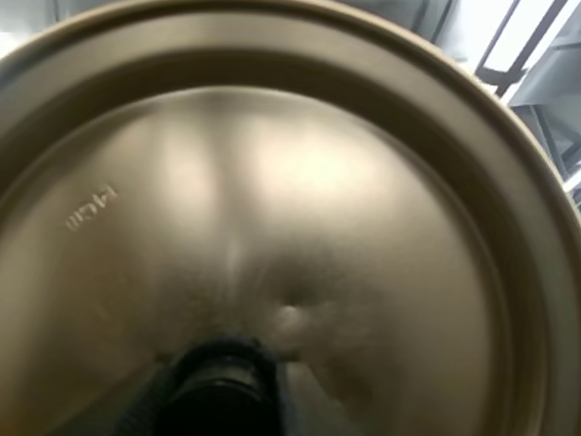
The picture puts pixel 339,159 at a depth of 0.16 metres.
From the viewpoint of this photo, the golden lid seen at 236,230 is 0.15 metres away.
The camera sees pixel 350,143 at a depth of 0.16 metres.
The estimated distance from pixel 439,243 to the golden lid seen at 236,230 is 0.06 metres.
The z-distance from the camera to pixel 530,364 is 0.15 metres.
